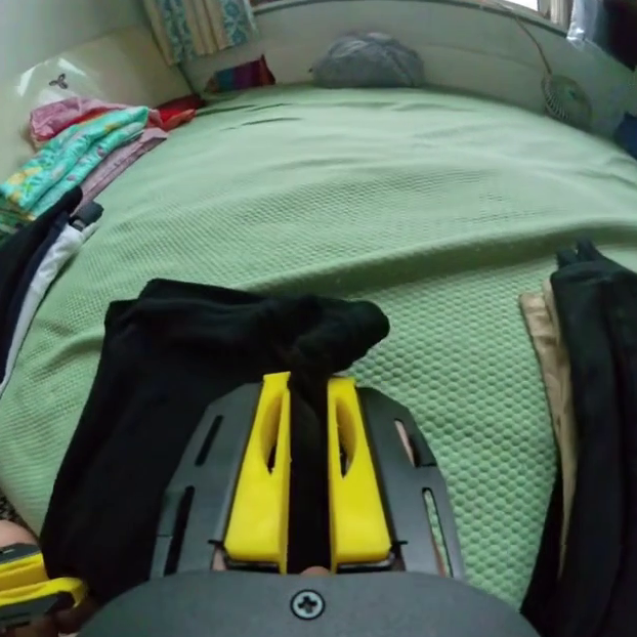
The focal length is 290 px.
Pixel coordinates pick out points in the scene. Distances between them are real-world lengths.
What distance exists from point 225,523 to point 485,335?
198 mm

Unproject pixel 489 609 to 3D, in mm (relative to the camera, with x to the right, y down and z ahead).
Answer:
(34, 53, 29)

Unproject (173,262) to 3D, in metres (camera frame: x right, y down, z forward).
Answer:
(-0.160, -0.068, 0.301)

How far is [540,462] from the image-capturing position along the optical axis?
0.127 metres

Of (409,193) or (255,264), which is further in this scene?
(409,193)

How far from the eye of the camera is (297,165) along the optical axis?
0.403m

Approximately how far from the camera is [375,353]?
193mm

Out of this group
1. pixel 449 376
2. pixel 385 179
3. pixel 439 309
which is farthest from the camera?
pixel 385 179

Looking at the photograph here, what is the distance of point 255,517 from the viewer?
0.187ft

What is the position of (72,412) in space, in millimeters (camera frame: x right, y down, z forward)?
(-246, 76, 211)

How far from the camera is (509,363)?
0.555 ft

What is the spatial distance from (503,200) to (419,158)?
0.457 ft

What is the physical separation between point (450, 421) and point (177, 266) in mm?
297

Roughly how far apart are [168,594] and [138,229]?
0.445 m

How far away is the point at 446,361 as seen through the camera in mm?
180

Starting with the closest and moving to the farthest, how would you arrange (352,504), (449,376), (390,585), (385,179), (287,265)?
(390,585)
(352,504)
(449,376)
(287,265)
(385,179)

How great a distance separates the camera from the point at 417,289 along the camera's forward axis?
221mm

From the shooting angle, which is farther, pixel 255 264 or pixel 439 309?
pixel 255 264

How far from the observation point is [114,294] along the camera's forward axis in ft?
0.950

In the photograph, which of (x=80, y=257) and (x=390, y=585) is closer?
(x=390, y=585)

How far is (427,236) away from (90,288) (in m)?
0.399

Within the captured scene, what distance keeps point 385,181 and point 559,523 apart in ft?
1.214

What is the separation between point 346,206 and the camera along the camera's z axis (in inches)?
12.66
